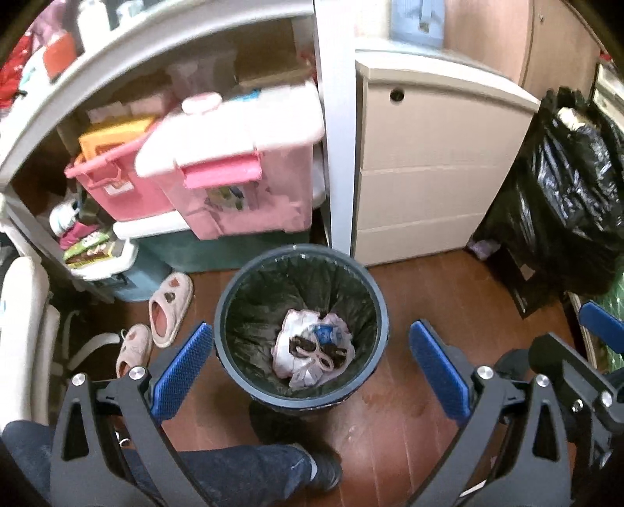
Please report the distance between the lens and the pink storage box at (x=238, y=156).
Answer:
25.9cm
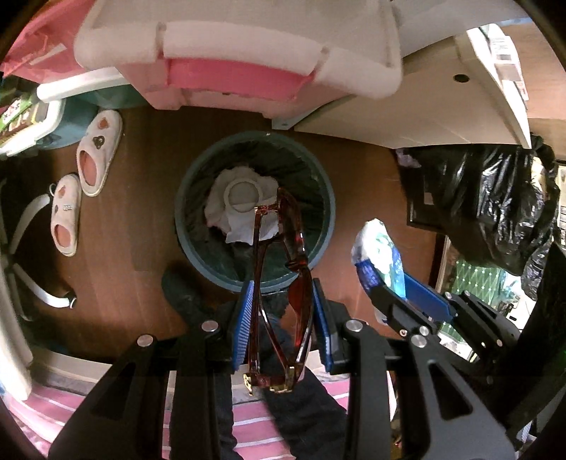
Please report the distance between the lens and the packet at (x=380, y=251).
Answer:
13.7cm
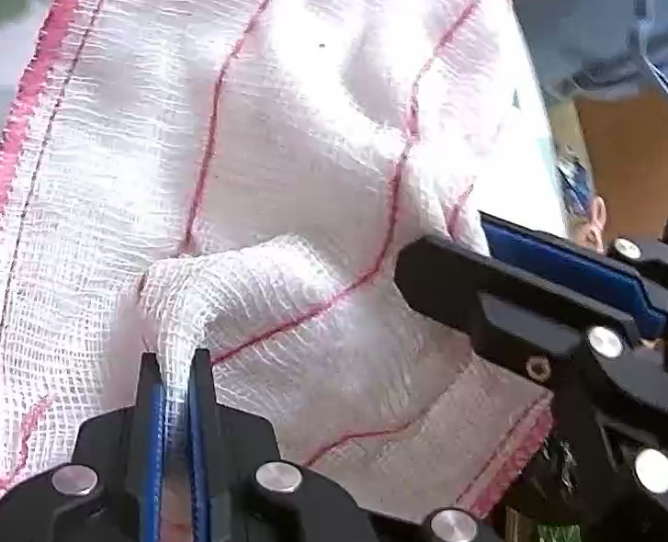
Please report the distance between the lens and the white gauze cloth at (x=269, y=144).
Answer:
12.3cm
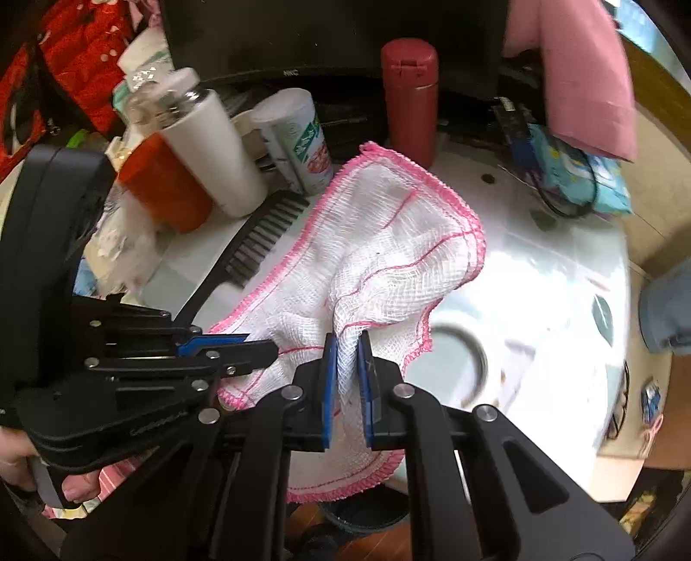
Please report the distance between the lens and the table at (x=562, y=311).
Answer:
19.8cm
